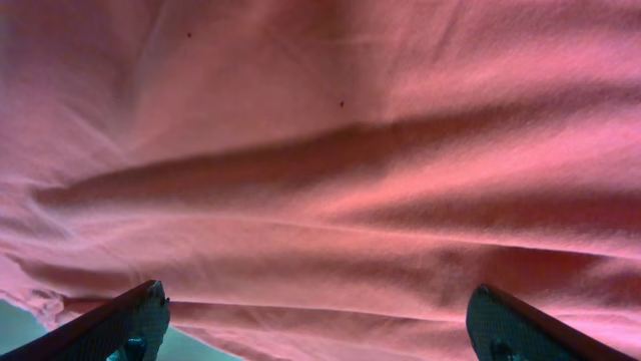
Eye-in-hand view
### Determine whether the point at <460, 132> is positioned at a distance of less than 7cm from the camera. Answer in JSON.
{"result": false}

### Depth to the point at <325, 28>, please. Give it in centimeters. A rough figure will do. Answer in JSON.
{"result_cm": 12}

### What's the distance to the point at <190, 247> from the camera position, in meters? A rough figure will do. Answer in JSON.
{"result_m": 0.22}

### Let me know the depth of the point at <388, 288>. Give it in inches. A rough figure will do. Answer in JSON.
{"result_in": 8}

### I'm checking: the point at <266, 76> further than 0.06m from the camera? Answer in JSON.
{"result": true}

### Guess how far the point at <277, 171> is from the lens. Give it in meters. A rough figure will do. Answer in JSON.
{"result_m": 0.17}

